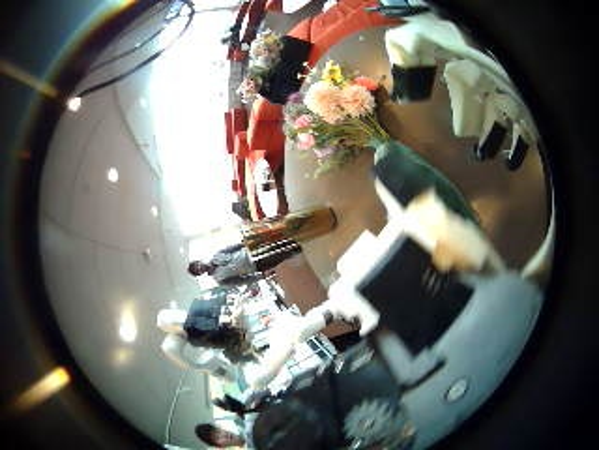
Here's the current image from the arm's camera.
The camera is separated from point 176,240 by 3.4 m.
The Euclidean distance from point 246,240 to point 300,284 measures 3.0 m.
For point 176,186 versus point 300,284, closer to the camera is point 300,284.
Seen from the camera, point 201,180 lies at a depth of 4.1 m.
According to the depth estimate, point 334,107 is 0.2 m from the camera.
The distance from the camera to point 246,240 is 0.3 m.
